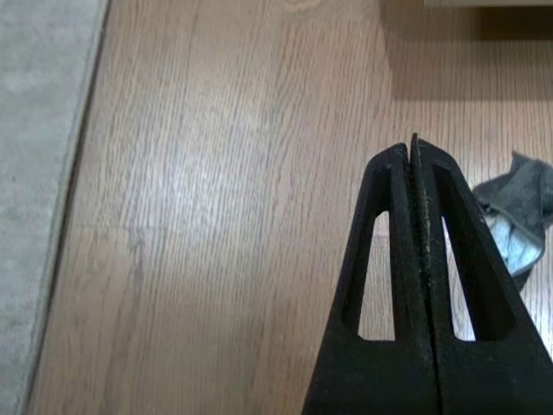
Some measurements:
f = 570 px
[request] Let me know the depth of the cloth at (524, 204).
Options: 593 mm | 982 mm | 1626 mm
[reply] 593 mm
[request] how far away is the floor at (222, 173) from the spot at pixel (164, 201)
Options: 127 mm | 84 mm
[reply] 84 mm
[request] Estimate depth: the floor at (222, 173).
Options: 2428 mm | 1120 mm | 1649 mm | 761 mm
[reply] 761 mm
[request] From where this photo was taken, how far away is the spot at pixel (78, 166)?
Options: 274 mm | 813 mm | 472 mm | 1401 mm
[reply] 813 mm
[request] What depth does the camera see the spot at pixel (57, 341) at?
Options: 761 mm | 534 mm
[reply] 761 mm
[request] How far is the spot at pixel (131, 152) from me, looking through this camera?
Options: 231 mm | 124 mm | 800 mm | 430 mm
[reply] 800 mm
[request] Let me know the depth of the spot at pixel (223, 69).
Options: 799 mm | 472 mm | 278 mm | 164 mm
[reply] 799 mm
